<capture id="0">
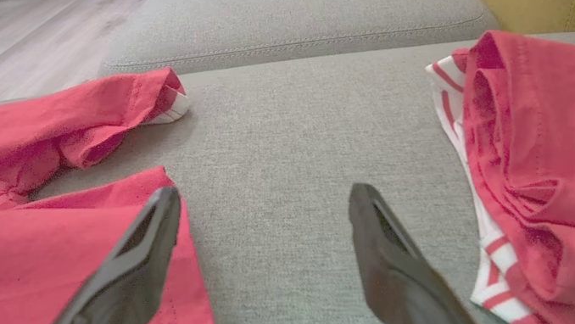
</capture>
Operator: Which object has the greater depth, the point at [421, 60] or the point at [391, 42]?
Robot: I think the point at [391, 42].
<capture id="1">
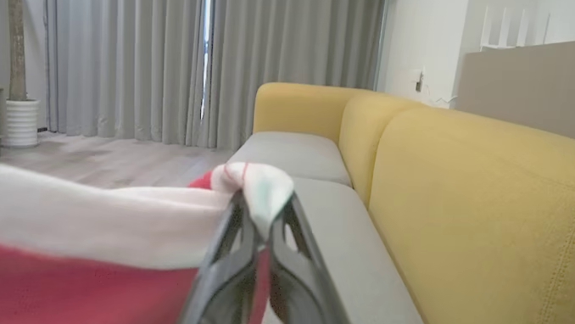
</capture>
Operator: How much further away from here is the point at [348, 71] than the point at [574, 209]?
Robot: I'd say 3113 millimeters.
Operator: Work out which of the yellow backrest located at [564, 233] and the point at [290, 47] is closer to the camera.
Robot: The yellow backrest located at [564, 233], it seems.
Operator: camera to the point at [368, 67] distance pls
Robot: It's roughly 3626 millimeters from the lens.
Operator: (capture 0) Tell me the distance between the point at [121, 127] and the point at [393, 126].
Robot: approx 162 millimeters
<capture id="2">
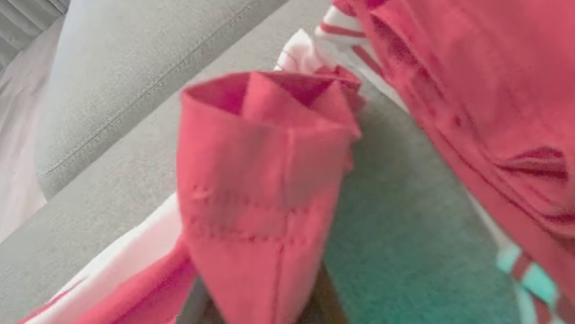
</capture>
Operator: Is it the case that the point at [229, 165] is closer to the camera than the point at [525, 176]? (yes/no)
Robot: yes
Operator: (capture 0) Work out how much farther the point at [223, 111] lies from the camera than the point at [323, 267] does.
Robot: Around 117 millimeters, I think.
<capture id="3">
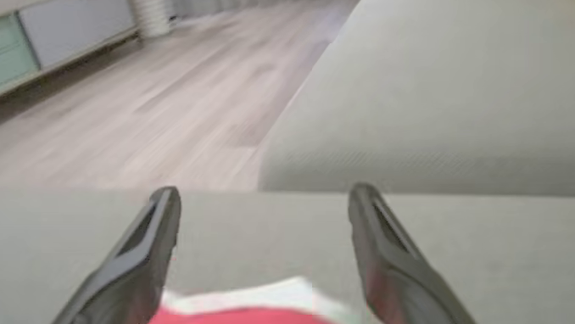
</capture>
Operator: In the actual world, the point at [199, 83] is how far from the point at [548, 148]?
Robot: Close to 1736 millimeters.
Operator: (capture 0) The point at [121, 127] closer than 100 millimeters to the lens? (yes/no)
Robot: no
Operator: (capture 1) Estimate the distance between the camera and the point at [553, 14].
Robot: 1580 millimeters.
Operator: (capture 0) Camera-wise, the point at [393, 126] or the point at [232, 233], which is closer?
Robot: Looks like the point at [232, 233].
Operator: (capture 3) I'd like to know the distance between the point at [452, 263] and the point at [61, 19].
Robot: 2602 millimeters
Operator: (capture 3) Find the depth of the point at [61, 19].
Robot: Its depth is about 2291 millimeters.
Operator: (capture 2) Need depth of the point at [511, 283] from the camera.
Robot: The depth is 115 millimeters.
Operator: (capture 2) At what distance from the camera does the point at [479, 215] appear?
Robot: The point at [479, 215] sits about 130 millimeters away.
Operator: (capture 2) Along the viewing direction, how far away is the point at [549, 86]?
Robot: The camera is 115 millimeters from the point at [549, 86].
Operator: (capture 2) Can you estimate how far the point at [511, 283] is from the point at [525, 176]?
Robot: Straight line: 29 millimeters.
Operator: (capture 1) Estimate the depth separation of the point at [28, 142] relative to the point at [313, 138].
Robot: Close to 535 millimeters.
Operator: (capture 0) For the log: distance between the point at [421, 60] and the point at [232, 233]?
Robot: Roughly 236 millimeters.
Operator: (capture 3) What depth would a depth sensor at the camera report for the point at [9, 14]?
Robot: I'd estimate 1993 millimeters.
